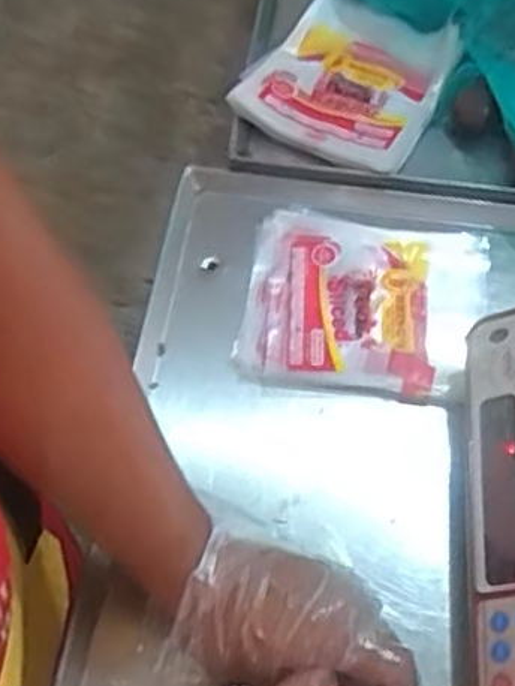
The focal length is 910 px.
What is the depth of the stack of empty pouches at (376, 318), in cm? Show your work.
Edges: (246, 292), (471, 324)
True size ≈ 18.3 cm
Size in pixels = √((471 - 246)² + (324 - 292)²) = 227 px
Distance = focal length × true size / size in pixels = 910 × 18.3 / 227 = 73.4 cm
